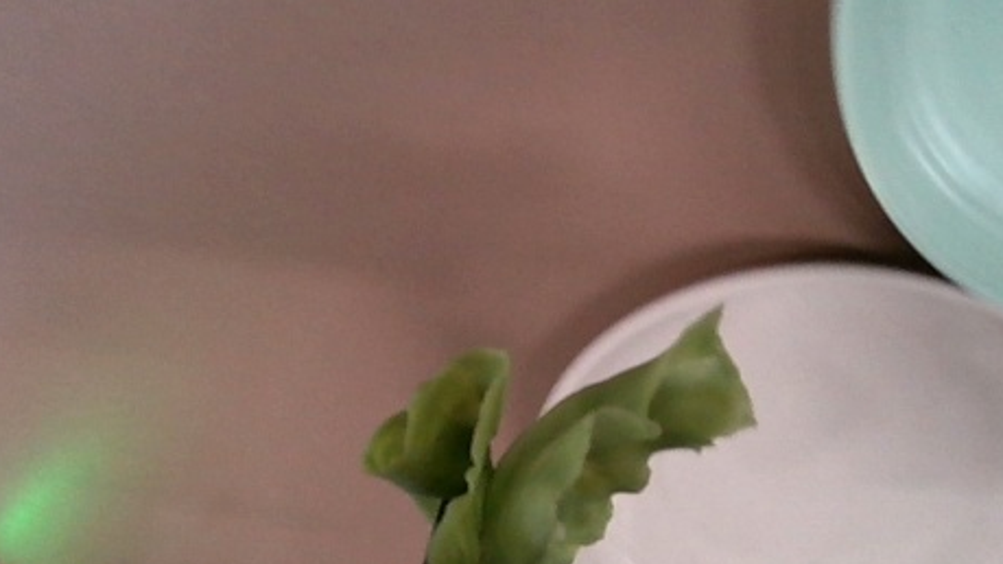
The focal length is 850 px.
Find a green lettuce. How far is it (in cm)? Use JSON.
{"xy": [562, 462], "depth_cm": 12.8}
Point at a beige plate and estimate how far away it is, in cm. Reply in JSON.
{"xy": [901, 486], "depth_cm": 29.4}
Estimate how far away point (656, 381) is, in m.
0.134
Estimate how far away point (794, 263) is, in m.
0.265
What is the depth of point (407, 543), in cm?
38.6
